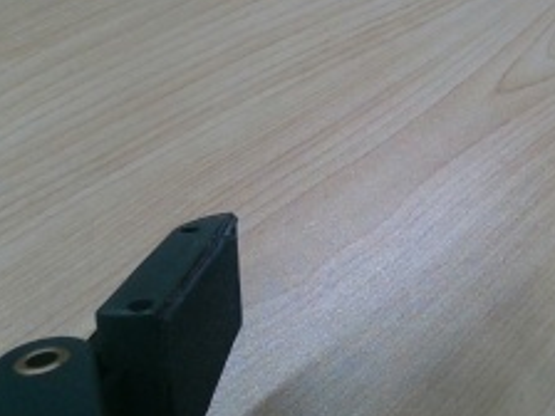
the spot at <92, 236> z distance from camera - 16 cm
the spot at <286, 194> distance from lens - 16 cm
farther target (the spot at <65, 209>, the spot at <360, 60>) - The spot at <360, 60>
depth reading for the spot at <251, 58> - 21 cm
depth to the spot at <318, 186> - 16 cm
